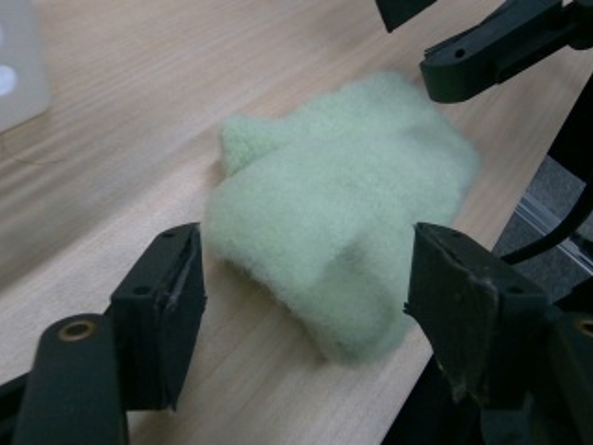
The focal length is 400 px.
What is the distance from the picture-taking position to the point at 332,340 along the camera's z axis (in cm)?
10.6

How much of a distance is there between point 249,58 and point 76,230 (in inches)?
3.96

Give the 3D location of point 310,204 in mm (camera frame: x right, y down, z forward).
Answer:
(4, -5, 113)

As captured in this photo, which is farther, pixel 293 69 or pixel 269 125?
pixel 293 69

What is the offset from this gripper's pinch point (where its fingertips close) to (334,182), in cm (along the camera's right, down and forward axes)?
(0.7, -1.9, 0.6)

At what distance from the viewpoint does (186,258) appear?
83mm

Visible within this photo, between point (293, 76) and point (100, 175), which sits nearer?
point (100, 175)

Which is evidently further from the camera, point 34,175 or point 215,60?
point 215,60

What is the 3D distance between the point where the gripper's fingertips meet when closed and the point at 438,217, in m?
0.042

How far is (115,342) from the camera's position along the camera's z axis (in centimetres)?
6.2

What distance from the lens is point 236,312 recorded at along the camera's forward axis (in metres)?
0.119

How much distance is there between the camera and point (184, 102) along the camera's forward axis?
0.147 meters

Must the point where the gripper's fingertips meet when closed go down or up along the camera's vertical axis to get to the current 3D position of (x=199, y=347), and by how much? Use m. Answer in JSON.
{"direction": "down", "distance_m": 0.027}

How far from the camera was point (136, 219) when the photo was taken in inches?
4.77

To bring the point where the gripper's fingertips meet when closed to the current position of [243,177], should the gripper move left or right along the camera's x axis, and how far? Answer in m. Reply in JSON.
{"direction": "left", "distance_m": 0.018}

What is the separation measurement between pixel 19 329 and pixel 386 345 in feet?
0.308

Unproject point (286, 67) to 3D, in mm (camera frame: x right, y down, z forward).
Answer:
(-5, -67, 174)

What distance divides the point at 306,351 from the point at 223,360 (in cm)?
2.5

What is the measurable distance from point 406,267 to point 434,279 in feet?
0.066

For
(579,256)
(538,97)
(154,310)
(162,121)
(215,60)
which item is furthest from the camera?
(579,256)

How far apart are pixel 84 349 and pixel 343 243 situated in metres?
0.072

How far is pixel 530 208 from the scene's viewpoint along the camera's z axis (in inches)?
46.16

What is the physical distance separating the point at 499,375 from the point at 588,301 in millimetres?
415

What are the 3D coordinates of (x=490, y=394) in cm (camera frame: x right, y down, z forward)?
(3.2, 2.9, 6.8)

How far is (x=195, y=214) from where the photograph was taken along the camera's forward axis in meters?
0.129

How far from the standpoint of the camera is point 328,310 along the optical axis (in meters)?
0.104

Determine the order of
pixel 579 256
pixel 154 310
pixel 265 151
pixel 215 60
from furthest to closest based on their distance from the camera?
pixel 579 256 → pixel 215 60 → pixel 265 151 → pixel 154 310
